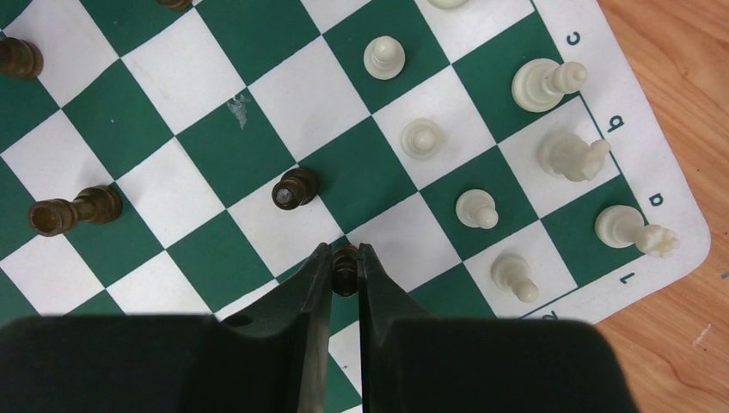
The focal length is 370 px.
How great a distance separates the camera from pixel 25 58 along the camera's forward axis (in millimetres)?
147

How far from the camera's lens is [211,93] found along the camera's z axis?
6.00 inches

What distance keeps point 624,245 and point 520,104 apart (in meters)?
0.07

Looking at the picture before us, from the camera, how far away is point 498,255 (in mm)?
160

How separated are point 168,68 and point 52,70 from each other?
5.0 centimetres

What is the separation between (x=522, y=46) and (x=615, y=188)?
71 millimetres

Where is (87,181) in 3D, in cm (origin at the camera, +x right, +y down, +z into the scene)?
(-12.1, -1.0, 16.3)

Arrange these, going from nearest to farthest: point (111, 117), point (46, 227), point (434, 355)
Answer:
point (434, 355) → point (46, 227) → point (111, 117)

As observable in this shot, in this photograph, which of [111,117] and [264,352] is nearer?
[264,352]

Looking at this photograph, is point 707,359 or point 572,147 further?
point 707,359

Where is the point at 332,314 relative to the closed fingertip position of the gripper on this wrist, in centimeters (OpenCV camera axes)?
(-0.7, 3.1, 2.0)

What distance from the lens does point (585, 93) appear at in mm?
145

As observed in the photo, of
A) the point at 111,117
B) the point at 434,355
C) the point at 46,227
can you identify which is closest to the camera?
the point at 434,355

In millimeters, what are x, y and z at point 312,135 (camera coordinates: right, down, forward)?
(-20, -28, 154)

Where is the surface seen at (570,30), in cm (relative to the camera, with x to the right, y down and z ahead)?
(8.1, -6.7, 14.1)

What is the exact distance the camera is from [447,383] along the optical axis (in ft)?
0.10

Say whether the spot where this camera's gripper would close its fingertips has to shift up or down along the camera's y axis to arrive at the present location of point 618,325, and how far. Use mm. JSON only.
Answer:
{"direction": "down", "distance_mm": 35}

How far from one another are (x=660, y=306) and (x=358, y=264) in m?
0.14

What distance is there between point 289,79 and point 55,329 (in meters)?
0.13

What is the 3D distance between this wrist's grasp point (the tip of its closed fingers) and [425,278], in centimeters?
4.0

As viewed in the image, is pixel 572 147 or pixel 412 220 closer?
pixel 572 147

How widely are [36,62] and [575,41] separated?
21.7cm

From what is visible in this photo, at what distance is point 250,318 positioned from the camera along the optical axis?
75 mm

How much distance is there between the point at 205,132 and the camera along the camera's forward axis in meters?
0.16

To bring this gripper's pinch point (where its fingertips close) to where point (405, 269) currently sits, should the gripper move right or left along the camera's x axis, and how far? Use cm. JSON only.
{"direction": "right", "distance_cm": 2.6}

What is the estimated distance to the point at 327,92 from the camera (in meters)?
0.15

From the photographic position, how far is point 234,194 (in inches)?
6.31
